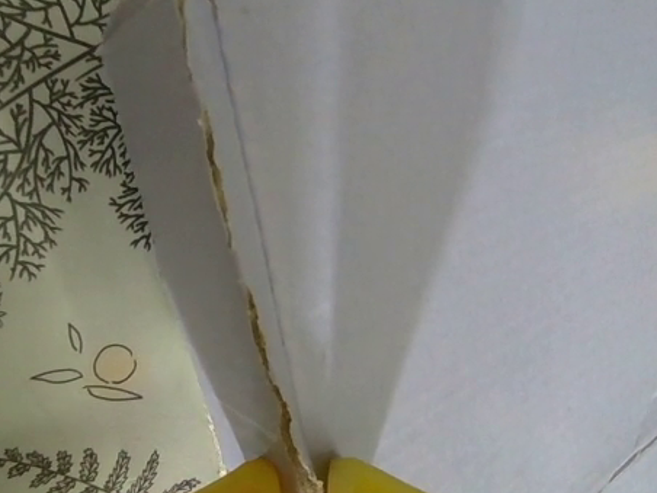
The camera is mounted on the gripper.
Input: What's the z-distance of the box at column 481, row 227 from the camera (meters)?
Output: 0.119 m
Input: How far from the camera would you say the point at column 369, row 405 is (meters)?
Output: 0.101 m
Input: Is the point at column 317, row 7 out past 0.038 m from the camera?
Output: yes
Input: Depth estimate for the point at column 54, row 261, please. Give it in meters.
Output: 0.090 m
Input: How far from the camera would you say the point at column 365, row 458 is (meters)?
Output: 0.102 m
Input: How far does the point at column 516, row 197 lie from the point of view of this shot (meters)?
Output: 0.127 m
Input: Find the distance between the point at column 132, row 394 and the camera. Give it in meters.
Output: 0.098 m
Input: How far away from the viewer does the point at column 323, row 470 sit (meters)?
Output: 0.096 m
